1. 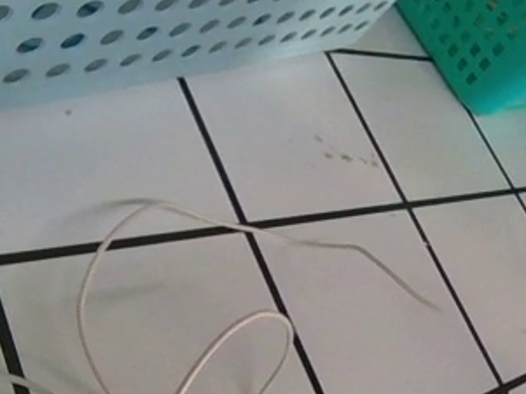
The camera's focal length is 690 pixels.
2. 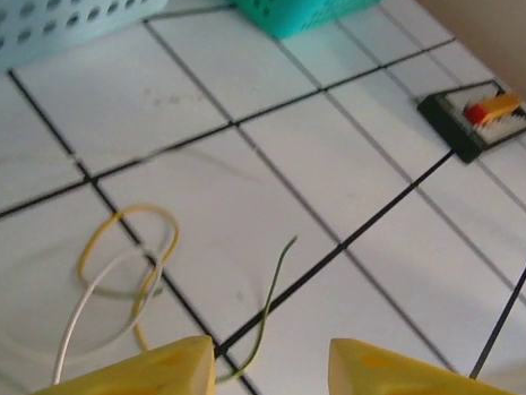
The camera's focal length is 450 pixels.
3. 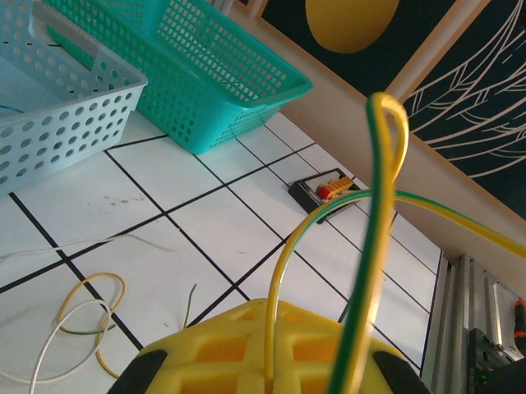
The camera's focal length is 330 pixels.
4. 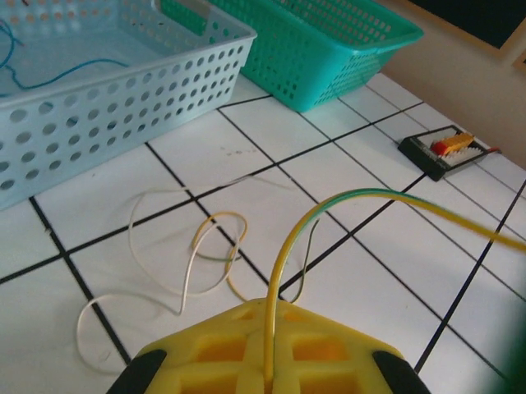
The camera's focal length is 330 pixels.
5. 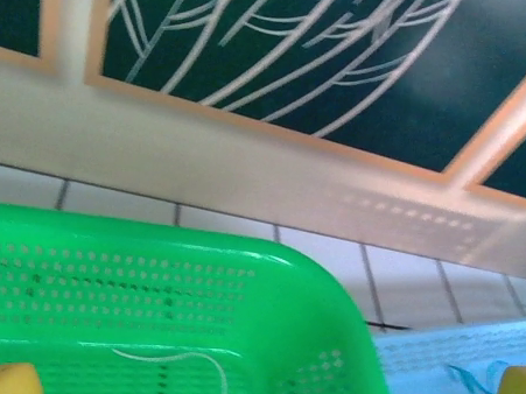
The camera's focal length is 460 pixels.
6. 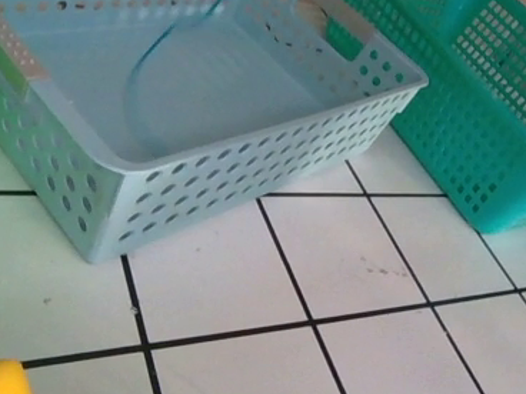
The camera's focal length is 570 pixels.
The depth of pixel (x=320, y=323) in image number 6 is 333mm.
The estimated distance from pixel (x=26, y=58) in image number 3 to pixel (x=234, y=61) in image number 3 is 305mm.
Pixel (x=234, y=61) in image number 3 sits 558mm from the camera.
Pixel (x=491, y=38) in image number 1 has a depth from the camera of 387mm.
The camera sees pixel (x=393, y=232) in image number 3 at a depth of 534mm.
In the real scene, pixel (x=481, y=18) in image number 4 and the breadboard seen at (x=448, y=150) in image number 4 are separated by 290mm, point to point.
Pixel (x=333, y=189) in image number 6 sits 427mm from the camera.
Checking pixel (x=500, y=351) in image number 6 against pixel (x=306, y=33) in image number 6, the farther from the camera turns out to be pixel (x=306, y=33) in image number 6.
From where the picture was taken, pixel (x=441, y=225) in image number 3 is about 624mm away.
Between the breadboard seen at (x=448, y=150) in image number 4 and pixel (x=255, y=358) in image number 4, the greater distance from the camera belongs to the breadboard seen at (x=448, y=150) in image number 4.
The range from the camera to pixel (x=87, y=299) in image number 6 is 285mm.
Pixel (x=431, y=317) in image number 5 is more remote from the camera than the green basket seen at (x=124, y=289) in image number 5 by 165mm.
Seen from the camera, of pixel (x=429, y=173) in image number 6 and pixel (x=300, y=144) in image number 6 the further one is pixel (x=429, y=173) in image number 6.
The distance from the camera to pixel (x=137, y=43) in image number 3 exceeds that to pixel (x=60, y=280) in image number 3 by 117mm.
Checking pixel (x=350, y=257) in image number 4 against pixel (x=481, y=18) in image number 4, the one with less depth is pixel (x=350, y=257) in image number 4.
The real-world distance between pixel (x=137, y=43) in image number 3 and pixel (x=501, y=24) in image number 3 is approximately 534mm.
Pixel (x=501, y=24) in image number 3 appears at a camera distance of 497mm.
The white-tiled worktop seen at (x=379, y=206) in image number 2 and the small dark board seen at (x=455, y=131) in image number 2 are 133mm apart.
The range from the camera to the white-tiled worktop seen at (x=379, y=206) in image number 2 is 295mm.
